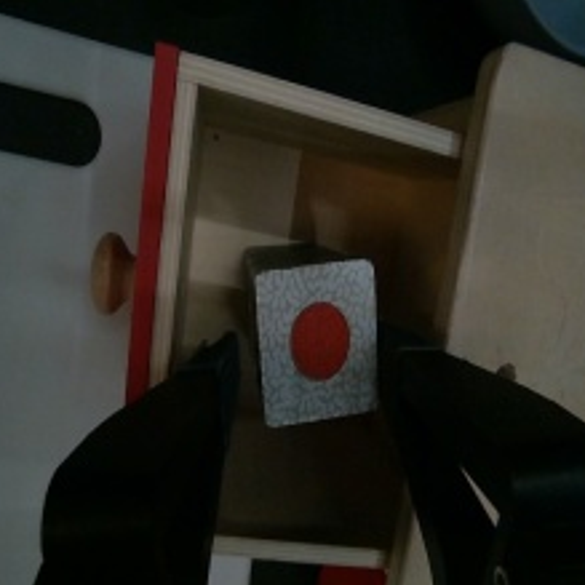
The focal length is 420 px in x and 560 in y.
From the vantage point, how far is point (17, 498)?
216 mm

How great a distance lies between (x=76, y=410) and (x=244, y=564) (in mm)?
122

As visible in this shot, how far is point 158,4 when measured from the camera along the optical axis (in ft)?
0.665

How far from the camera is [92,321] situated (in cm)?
21.3

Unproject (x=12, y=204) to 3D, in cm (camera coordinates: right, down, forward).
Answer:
(-13.4, -3.2, 19.6)

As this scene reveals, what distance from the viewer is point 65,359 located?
0.694ft

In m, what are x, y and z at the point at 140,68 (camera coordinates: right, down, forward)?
(-0.074, -0.082, 0.202)

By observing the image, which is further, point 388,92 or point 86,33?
point 388,92

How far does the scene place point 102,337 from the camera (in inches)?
8.45

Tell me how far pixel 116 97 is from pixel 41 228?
60mm

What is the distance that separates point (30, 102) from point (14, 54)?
17mm

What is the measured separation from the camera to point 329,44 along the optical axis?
224 millimetres

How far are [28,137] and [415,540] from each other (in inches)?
8.19

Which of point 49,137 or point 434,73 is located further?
point 434,73

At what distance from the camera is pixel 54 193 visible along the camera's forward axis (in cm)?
20.1

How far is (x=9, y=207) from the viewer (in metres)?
0.196
